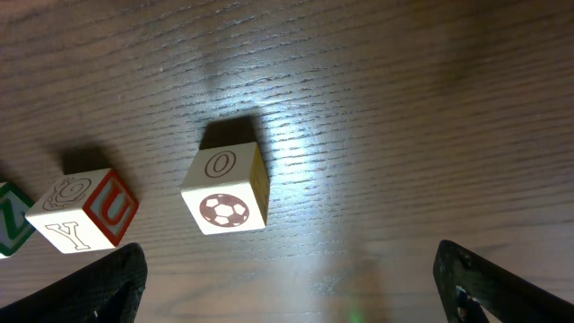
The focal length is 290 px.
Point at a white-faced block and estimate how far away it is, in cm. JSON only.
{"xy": [226, 182], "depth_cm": 11.7}
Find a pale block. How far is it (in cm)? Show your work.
Pixel: (16, 230)
Edge pixels: (17, 187), (17, 249)
Size in pixels = 249 - 187 = 62 px
Physical size: about 3.3 cm
Distance = focal length * physical size / size in pixels = 290 * 3.3 / 62 = 15.4 cm
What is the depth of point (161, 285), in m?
0.217
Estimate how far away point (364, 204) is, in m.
0.162
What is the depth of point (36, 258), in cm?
20.0
